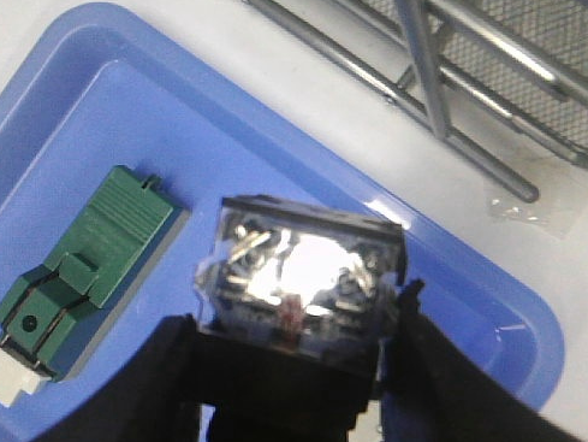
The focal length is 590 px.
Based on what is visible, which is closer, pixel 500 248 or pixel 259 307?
pixel 259 307

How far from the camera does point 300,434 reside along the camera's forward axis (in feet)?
0.35

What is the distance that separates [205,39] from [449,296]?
20.6cm

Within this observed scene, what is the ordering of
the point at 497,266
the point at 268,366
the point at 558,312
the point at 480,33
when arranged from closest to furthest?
the point at 268,366
the point at 480,33
the point at 497,266
the point at 558,312

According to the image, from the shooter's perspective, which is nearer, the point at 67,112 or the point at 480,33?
the point at 480,33

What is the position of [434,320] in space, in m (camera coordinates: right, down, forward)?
(0.076, 0.054, 0.319)

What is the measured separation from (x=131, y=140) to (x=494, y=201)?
21.1 cm

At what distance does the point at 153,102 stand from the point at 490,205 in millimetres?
202

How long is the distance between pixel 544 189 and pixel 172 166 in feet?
0.68

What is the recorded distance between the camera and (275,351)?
108 mm

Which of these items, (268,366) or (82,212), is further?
(82,212)

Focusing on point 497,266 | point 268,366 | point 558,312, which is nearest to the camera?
point 268,366

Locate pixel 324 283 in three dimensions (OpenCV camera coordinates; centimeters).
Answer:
(0.6, 1.2, 10.9)

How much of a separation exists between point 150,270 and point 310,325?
247mm

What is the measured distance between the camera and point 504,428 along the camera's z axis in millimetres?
77

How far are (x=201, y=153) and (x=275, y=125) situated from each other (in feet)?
0.18

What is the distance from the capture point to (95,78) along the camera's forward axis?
0.35m

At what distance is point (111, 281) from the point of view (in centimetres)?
31.4

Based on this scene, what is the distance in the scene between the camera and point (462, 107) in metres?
0.33

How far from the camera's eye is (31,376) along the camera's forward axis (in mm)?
307

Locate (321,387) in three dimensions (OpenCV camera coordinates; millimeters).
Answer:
(5, 30, 106)

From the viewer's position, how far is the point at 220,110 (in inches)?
12.69

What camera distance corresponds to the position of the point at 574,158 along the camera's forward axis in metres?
0.25
